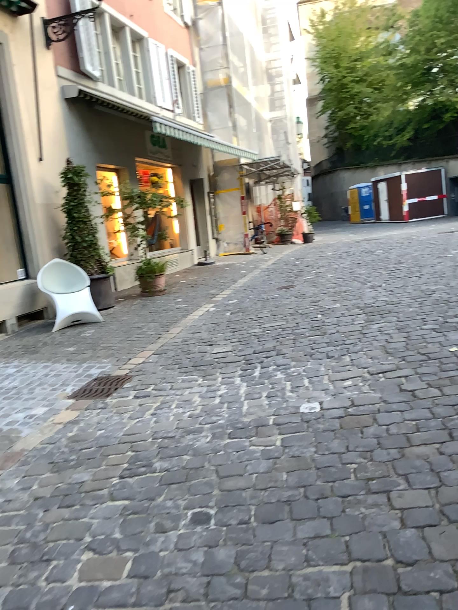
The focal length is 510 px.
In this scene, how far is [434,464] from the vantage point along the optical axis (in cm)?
227

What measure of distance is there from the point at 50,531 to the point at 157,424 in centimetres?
109

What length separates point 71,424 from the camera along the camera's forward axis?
358 centimetres

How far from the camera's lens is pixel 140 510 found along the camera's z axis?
7.76 ft

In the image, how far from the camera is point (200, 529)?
84.6 inches

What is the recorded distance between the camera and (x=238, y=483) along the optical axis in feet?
7.99

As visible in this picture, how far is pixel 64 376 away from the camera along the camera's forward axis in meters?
4.61

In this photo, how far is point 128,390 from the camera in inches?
163

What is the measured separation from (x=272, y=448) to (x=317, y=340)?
1.99 m

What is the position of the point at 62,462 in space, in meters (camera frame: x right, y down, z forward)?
(-0.99, 0.98, 3.03)

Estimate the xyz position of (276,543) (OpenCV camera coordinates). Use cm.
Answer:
(19, 96, 198)

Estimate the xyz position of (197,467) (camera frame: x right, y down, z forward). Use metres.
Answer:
(-0.16, 0.89, 2.66)

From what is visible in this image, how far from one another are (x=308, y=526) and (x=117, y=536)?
2.72 feet

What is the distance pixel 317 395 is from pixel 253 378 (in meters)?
0.71

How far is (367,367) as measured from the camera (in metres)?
3.67

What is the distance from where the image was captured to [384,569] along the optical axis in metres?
1.73

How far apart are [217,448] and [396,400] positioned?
3.60ft
